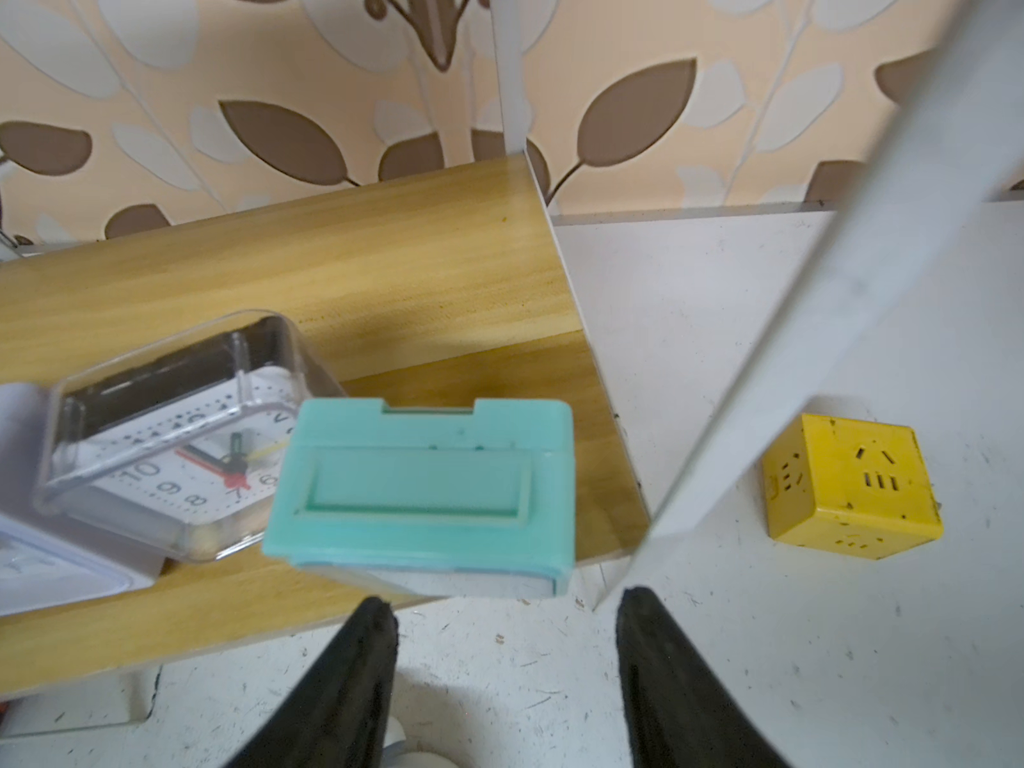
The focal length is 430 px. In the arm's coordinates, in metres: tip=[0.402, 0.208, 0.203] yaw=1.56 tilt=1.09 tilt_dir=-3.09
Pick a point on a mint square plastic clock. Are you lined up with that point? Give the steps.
Mint square plastic clock: at (420, 491)
Spot straight below the gripper: (536, 674)
Error right in the image ≈ -0.013 m
Error up in the image ≈ 0.018 m
Image right, in the arm's axes = (cos(yaw), sin(yaw)) = (cos(1.56), sin(1.56)) = (0.011, 1.000)
Image up, in the arm's axes = (-sin(yaw), cos(yaw)) = (-1.000, 0.011)
Move = error right · image right + error up · image up = -0.013 · (0.011, 1.000) + 0.018 · (-1.000, 0.011) = (-0.018, -0.013) m
Goal = tip + move = (0.402, 0.208) + (-0.018, -0.013) = (0.384, 0.195) m
Length of the move = √((-0.018)² + (-0.013)²) = 0.022 m
Lined up (within 0.02 m)? 0.022 ≥ 0.02, so no
